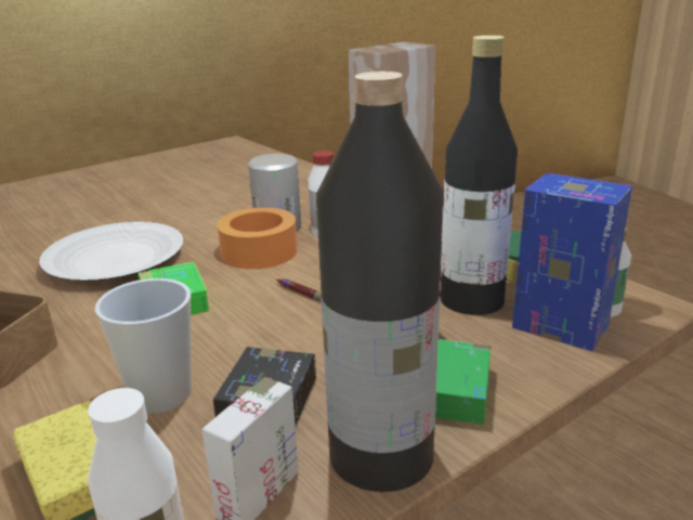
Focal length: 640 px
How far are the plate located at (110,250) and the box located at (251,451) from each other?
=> 22.4 in.
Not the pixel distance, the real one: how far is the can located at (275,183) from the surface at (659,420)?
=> 59.0 in.
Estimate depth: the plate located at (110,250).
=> 36.6 in.
